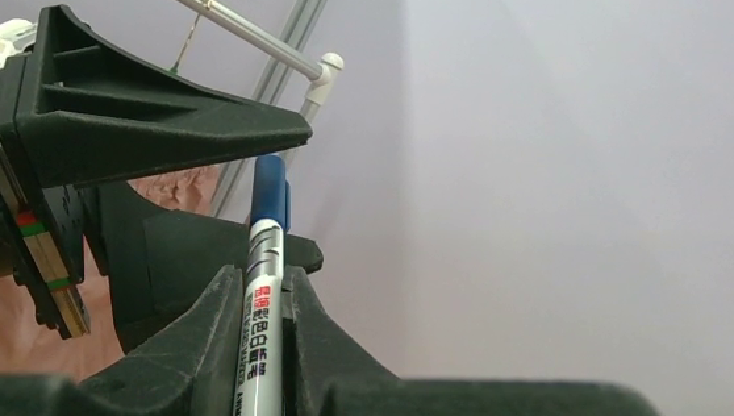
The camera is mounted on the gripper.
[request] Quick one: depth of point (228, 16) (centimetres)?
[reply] 52.6
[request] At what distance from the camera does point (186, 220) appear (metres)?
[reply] 0.226
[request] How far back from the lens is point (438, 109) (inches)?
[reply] 31.1
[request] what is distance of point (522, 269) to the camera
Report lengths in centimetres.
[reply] 72.2
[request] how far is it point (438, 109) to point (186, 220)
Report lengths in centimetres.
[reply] 60.6
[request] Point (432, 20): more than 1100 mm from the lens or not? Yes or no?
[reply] No.
